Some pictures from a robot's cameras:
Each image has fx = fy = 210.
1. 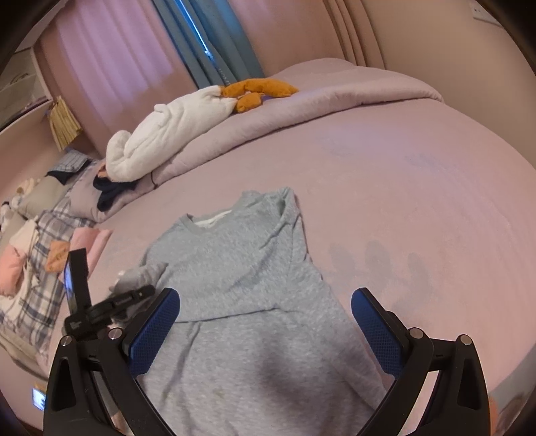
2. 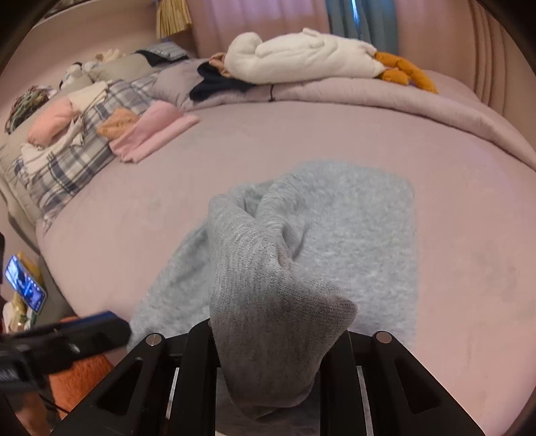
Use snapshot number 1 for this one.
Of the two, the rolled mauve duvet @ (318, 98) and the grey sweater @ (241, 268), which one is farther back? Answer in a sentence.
In terms of distance to the camera, between the rolled mauve duvet @ (318, 98) and the grey sweater @ (241, 268) the larger belongs to the rolled mauve duvet.
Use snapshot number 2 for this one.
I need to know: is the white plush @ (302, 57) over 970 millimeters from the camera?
No.
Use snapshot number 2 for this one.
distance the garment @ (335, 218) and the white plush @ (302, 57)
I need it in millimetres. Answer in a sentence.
The direct distance between the garment @ (335, 218) and the white plush @ (302, 57) works out to 565 millimeters.
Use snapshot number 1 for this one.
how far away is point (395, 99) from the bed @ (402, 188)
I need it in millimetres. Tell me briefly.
Straight-line distance, the bed @ (402, 188) to point (395, 99): 439 millimeters.
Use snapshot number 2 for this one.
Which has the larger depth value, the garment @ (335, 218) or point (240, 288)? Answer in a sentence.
Given the garment @ (335, 218) and point (240, 288), the farther one from the lens is the garment @ (335, 218).
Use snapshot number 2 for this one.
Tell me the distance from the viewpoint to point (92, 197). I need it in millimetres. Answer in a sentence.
The camera is separated from point (92, 197) by 411 millimeters.
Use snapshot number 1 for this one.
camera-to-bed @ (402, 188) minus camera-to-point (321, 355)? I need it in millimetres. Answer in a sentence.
How much farther the bed @ (402, 188) is than point (321, 355) from the camera: 95 millimeters.
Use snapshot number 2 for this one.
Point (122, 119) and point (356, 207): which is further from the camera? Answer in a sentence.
Comparing how far point (122, 119) and point (356, 207) are from the camera, the farther is point (122, 119).
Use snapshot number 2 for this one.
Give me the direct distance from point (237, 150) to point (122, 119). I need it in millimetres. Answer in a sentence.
The distance from point (237, 150) to point (122, 119) is 533 millimeters.
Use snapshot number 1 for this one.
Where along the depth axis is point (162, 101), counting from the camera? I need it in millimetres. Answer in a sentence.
Seen from the camera, point (162, 101) lies at a depth of 1075 millimeters.
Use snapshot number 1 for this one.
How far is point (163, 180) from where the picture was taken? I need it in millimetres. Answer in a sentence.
As far as I can tell, point (163, 180) is 673 millimeters from the camera.
